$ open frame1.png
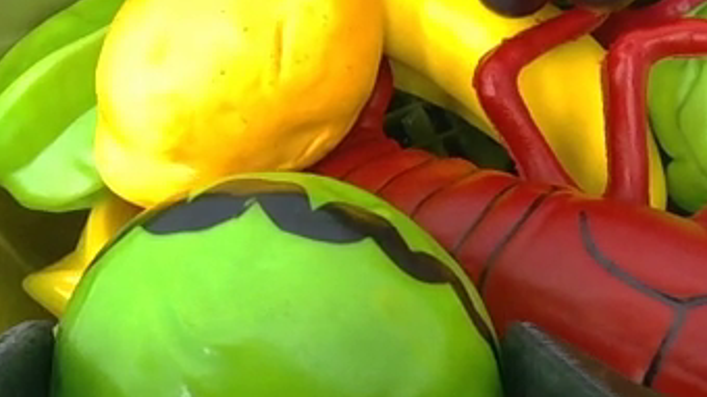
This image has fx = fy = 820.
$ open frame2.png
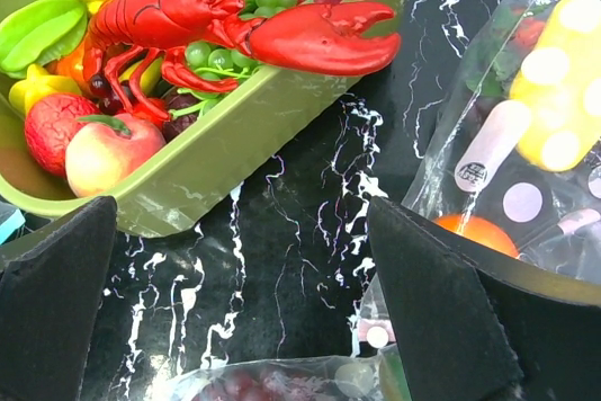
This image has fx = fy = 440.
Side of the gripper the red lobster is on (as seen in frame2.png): left
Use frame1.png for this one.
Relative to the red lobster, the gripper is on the left.
